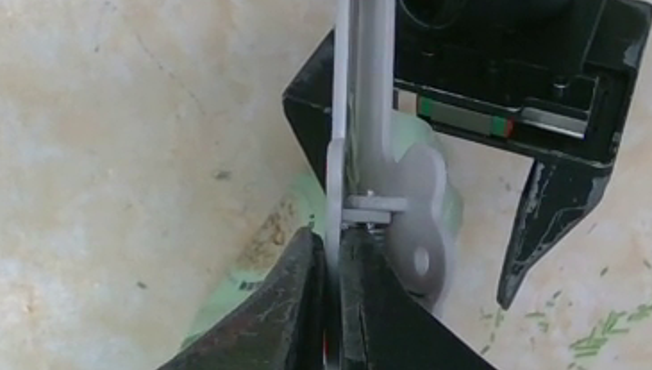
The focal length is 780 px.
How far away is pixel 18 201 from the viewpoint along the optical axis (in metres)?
0.37

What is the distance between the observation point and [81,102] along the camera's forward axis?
360 millimetres

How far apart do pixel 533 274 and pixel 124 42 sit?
249 millimetres

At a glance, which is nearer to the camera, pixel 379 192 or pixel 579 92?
pixel 379 192

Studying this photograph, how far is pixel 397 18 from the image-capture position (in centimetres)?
24.2

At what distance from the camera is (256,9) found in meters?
0.36

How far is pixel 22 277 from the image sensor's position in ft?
1.23

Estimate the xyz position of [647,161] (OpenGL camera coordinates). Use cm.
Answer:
(18.1, 1.3, -42.6)

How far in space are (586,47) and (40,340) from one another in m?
0.29

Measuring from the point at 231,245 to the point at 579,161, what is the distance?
0.21m

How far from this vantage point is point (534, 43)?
230mm

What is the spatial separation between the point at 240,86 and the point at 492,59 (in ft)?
0.56

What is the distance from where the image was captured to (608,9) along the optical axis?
273 millimetres

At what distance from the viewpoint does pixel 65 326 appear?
1.266ft

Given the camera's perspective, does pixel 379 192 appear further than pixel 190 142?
No

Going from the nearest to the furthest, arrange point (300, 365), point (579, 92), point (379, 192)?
1. point (300, 365)
2. point (379, 192)
3. point (579, 92)

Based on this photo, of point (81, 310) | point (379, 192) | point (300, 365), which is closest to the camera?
point (300, 365)

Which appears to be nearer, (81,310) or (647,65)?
(81,310)

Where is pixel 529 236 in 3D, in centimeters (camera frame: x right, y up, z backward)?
(6.7, -1.7, -25.2)

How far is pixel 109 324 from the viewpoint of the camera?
0.39 m

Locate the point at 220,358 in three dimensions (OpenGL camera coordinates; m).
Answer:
(-0.011, -0.019, -0.087)

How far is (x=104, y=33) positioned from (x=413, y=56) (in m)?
0.18

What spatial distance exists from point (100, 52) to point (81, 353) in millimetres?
148
